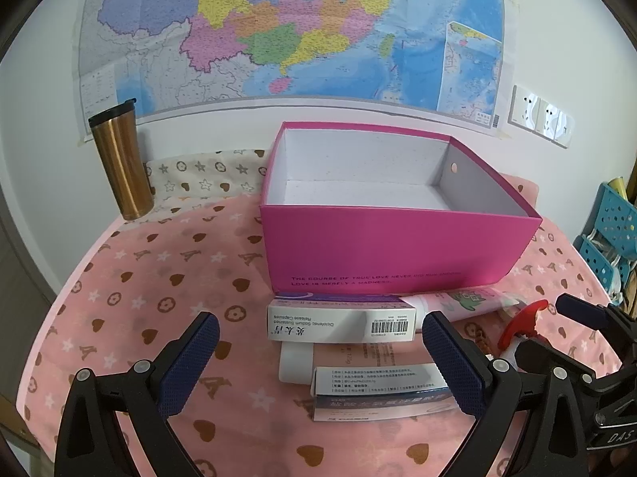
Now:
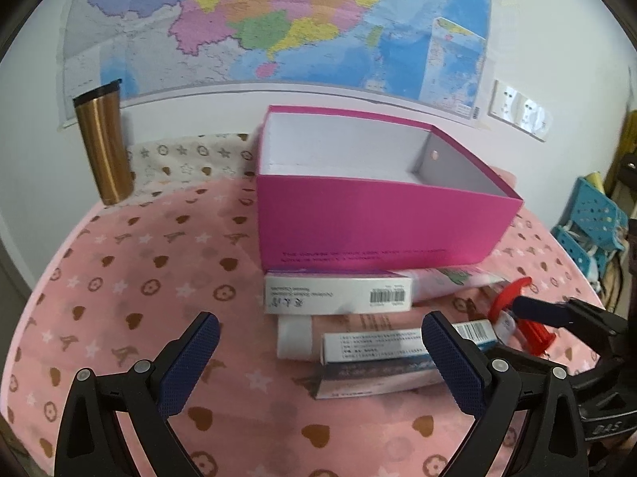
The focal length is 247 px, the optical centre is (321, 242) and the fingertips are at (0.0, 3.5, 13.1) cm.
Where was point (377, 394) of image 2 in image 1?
[374, 420]
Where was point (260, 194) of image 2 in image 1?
[266, 223]
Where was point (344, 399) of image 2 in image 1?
[341, 423]
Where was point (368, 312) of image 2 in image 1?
[370, 341]
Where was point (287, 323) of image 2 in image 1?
[289, 349]
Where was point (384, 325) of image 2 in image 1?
[386, 353]
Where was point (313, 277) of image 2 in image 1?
[316, 307]
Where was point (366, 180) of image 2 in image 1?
[373, 207]
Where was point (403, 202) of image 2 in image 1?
[413, 228]
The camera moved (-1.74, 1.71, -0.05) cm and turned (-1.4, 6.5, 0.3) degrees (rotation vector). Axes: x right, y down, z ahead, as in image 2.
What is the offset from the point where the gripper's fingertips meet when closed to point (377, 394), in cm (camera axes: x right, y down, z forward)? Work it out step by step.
Same point in image 1: (374, 420)
Lens distortion: too large to triangulate
Depth by eye: about 15.4 cm
Right of the camera: about 4.1 cm
Down from the camera: about 11.1 cm
Offset = (right, down, depth) - fingertips = (4.1, 11.1, 15.4) - (0.0, 3.5, 13.1) = (4.1, 7.6, 2.3) cm
Is that point where the fingertips would close? no
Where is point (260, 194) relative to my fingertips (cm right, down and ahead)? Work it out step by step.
Same point in image 1: (266, 223)
Lens distortion: small
With the camera's turn undone = (266, 223) rotated by (1.4, -6.5, -0.3) degrees = (235, 217)
Parallax in x = 235 - 260 = -25 px
Pixels from centre = 235 - 321 = -86 px
Depth = (focal length * move right - pixels from centre * move ahead) / parallax = (247 * (-1.74) - (-86) * (-0.05)) / (-25) = (-429.78 - 4.3) / (-25) = -434.08 / (-25) = 17.4 cm
Right of the camera: about -4.4 cm
Down from the camera: about -3.5 cm
Offset = (right, down, depth) - fingertips = (-4.4, -3.5, 17.4) - (0.0, 3.5, 13.1) = (-4.4, -7.0, 4.3) cm
Is that point where the fingertips would close? no
